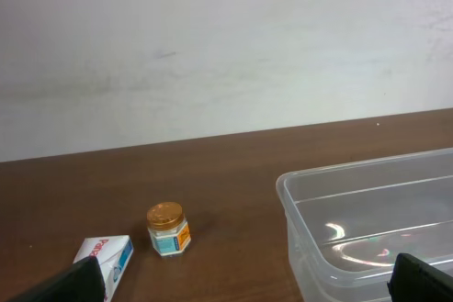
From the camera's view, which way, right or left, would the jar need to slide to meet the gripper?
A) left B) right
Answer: B)
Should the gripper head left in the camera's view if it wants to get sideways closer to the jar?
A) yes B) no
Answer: A)
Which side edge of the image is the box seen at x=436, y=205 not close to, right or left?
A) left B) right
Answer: A)
